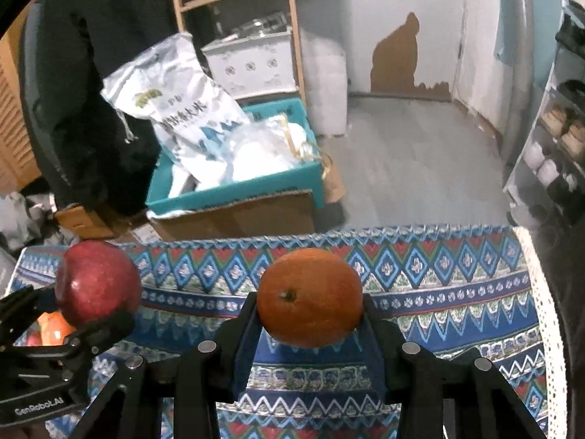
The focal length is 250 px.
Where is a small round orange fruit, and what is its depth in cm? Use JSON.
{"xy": [309, 303], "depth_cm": 9.0}
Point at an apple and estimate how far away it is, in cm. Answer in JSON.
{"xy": [98, 279], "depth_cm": 11.0}
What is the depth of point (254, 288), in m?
0.29
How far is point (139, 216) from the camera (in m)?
0.74
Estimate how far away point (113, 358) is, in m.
0.22
